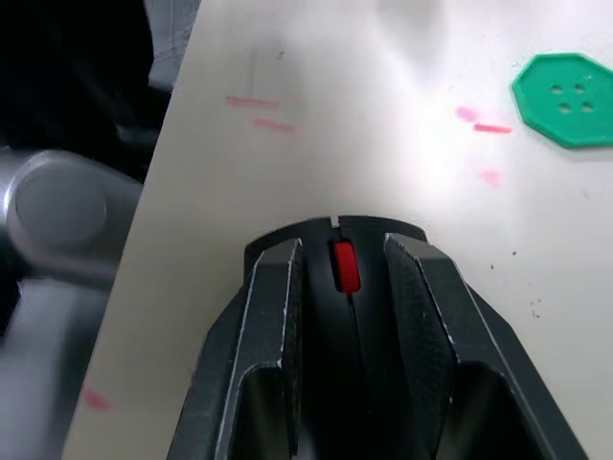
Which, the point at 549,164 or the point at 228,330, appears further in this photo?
the point at 549,164

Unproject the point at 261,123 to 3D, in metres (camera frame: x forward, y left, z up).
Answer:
(0.153, 0.019, 0.042)

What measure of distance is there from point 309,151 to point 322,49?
0.06 meters

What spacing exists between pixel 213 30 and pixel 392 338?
0.499 ft

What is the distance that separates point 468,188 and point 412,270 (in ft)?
0.24

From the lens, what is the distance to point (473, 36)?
0.17m

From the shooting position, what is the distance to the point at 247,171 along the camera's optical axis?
14.4 cm

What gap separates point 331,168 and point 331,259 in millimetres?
56

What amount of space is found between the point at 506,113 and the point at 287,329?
5.38 inches

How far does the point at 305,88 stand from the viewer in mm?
160

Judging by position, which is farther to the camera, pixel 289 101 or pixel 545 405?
pixel 289 101

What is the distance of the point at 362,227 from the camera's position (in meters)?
0.10

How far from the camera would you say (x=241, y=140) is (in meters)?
0.15

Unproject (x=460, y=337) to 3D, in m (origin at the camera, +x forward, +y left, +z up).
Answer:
(0.061, -0.025, -0.018)

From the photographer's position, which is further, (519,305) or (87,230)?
(87,230)

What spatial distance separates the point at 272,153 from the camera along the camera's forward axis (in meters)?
0.15

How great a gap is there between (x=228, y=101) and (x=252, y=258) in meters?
0.08

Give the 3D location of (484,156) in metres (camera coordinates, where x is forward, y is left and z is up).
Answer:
(0.143, -0.067, 0.026)

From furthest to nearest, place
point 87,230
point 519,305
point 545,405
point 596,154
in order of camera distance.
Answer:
1. point 87,230
2. point 596,154
3. point 519,305
4. point 545,405

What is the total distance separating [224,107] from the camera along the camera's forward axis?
0.507ft

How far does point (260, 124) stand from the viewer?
0.502 feet

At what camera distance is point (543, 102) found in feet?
0.49

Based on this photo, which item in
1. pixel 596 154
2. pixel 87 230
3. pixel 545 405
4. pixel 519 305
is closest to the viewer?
pixel 545 405
